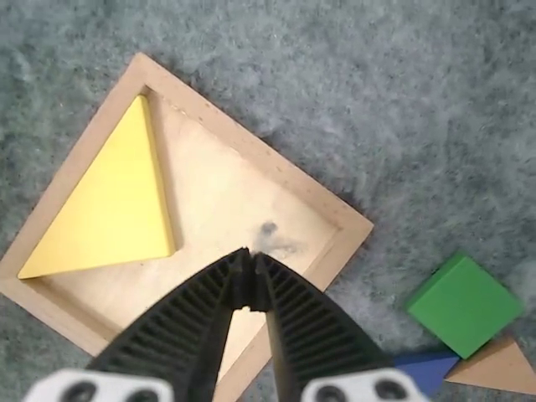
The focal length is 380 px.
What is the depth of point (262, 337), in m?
0.178
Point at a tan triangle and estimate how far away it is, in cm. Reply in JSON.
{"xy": [498, 368], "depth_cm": 17.0}
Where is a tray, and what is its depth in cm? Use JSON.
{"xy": [276, 176], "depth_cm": 17.0}
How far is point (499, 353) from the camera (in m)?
0.168
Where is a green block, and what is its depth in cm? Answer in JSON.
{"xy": [462, 306], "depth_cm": 16.8}
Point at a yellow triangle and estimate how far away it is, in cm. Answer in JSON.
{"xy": [113, 213], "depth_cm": 16.9}
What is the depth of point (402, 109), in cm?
16.9
